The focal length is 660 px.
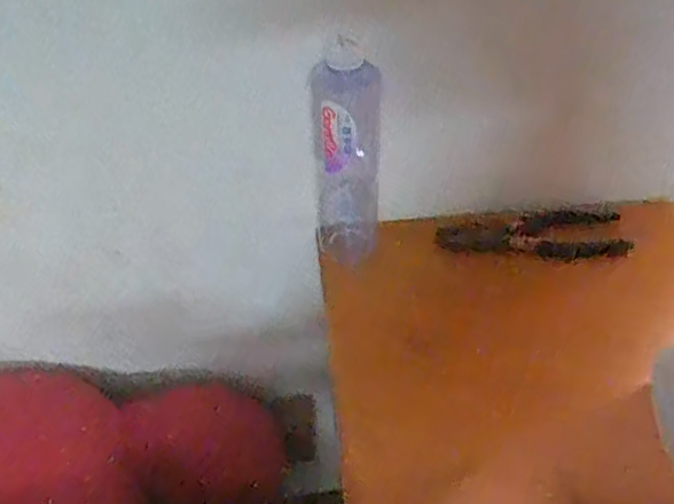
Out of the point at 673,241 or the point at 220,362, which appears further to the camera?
the point at 220,362

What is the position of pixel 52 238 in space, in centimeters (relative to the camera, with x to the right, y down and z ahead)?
(-29.9, -1.4, 69.7)

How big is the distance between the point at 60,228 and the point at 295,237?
245 millimetres

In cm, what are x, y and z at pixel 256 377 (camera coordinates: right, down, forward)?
(-10.9, 16.9, 89.0)

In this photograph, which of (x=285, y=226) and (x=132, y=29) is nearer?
(x=132, y=29)

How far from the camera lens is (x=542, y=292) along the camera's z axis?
2.414ft

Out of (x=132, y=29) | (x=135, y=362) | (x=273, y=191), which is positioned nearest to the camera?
(x=132, y=29)

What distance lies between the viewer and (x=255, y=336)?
843mm

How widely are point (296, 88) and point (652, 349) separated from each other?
1.580ft

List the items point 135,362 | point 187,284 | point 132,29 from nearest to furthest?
point 132,29 < point 187,284 < point 135,362

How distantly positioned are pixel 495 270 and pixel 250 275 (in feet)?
0.91

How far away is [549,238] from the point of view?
692 mm

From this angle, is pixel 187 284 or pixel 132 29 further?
pixel 187 284

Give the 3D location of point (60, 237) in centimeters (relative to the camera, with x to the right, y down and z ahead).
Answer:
(-29.1, -1.5, 69.7)

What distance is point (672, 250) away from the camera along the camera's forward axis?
0.69m

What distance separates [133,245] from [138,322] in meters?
0.13

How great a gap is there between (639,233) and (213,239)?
1.456ft

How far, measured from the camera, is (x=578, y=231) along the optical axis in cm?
68.1

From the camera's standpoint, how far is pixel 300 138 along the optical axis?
0.62m

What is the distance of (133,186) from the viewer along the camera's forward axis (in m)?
0.68

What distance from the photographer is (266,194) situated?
673mm

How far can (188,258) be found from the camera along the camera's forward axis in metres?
0.74

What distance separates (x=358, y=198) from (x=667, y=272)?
339 mm
